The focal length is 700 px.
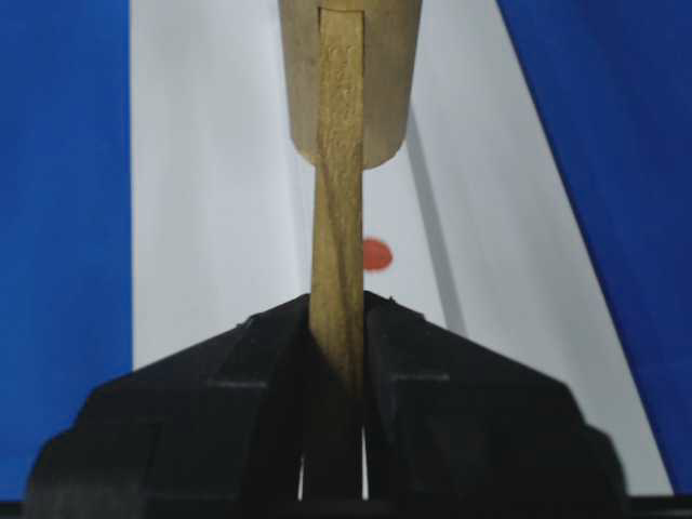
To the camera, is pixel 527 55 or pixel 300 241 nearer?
pixel 300 241

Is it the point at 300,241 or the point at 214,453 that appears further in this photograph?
the point at 300,241

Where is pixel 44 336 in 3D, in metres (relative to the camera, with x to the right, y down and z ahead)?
(-0.136, 0.031, 0.322)

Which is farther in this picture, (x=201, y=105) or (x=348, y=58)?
(x=201, y=105)

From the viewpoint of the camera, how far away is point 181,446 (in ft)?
0.228

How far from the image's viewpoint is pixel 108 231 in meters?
0.351

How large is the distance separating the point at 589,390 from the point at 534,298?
50 millimetres

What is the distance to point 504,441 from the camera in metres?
0.071

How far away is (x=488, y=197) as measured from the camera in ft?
1.215

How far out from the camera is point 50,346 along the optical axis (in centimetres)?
31.9

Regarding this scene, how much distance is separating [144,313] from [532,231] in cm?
19.7

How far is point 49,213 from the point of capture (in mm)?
355

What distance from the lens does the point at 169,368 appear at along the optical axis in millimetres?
89

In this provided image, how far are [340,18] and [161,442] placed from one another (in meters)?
0.102

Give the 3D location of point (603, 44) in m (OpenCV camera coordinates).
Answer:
(0.161, -0.139, 0.432)

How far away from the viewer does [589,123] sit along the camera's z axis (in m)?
0.399

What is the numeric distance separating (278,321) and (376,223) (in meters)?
0.240

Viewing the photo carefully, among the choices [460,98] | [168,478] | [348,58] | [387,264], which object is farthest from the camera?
[460,98]

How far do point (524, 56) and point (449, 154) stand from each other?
3.65 inches

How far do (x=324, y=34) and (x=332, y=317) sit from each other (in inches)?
2.32

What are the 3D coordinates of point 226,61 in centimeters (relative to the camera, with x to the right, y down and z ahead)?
(-6.8, -12.3, 41.4)

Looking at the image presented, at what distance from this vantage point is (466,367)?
8.8cm

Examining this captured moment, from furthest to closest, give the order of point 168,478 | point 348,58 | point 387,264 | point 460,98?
point 460,98, point 387,264, point 348,58, point 168,478
